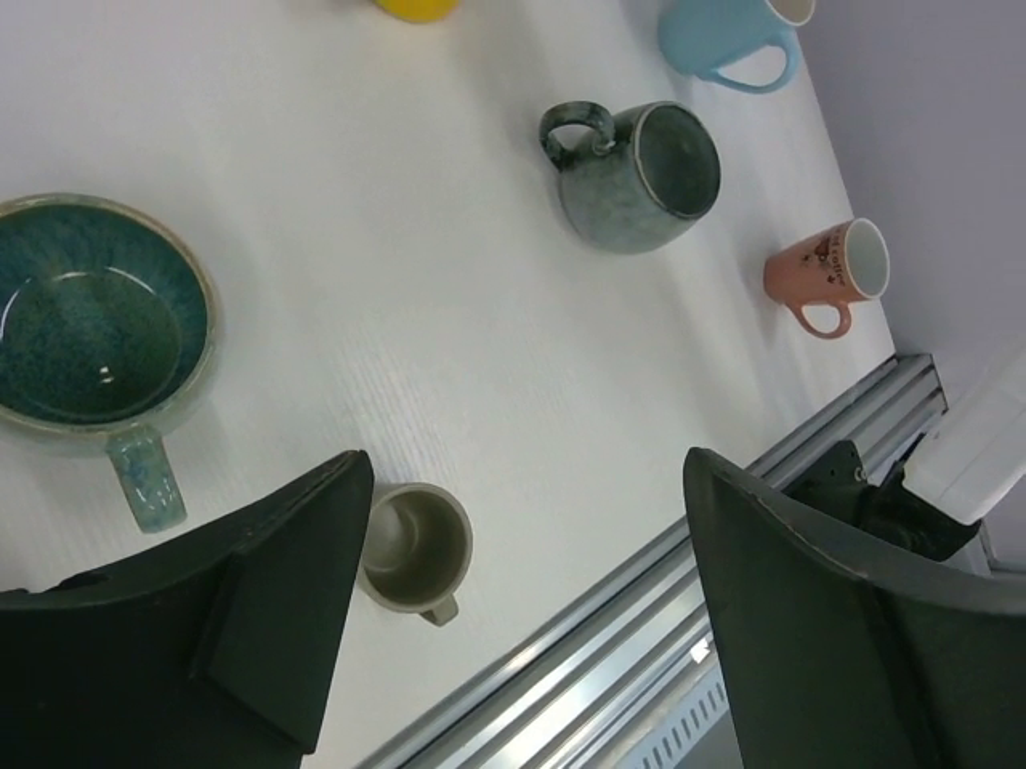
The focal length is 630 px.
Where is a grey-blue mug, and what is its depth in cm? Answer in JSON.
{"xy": [638, 177], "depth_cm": 39.2}
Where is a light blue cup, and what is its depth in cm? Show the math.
Location: (707, 36)
Endpoints: (661, 47), (799, 47)
Apparent span = 799 - 661 = 138 px
Physical span ≈ 11.2 cm
Depth = focal length × physical span / apparent span = 630 × 11.2 / 138 = 51.1 cm
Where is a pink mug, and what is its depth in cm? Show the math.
Location: (839, 268)
Endpoints: (802, 241), (864, 300)
Apparent span = √((864 - 802)² + (300 - 241)²) = 86 px
Physical span ≈ 7.4 cm
Depth = focal length × physical span / apparent span = 630 × 7.4 / 86 = 54.2 cm
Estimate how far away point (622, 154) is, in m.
0.395
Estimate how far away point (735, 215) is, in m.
0.572
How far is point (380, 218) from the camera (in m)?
0.387
